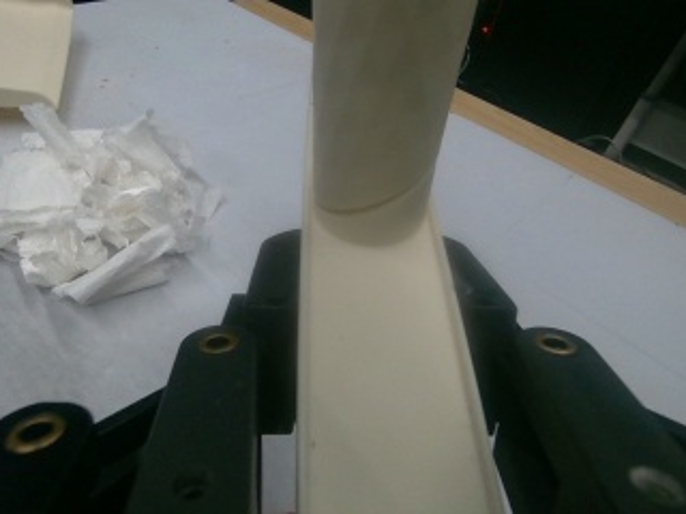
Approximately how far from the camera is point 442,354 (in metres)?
0.077

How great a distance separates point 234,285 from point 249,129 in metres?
0.162

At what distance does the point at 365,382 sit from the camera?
7.3 cm

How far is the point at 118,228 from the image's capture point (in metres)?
0.224

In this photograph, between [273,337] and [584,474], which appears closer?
[584,474]

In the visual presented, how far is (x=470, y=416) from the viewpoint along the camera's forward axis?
70mm

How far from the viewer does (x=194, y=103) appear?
37.1cm

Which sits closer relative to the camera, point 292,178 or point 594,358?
point 594,358

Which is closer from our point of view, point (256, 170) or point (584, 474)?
point (584, 474)

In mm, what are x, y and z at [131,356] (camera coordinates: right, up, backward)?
(-94, -44, -201)

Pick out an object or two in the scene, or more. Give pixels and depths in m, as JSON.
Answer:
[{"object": "scraps", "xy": [86, 219], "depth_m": 0.219}]

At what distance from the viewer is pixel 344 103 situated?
7.8cm

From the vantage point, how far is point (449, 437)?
6.7 centimetres

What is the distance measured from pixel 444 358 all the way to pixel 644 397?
0.686 ft

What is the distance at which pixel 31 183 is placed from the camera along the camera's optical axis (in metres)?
0.230

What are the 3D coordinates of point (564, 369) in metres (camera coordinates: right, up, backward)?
(0.031, -0.016, -0.067)

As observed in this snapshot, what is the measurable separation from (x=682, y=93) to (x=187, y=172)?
4.910 ft

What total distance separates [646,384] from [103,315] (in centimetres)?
26.7
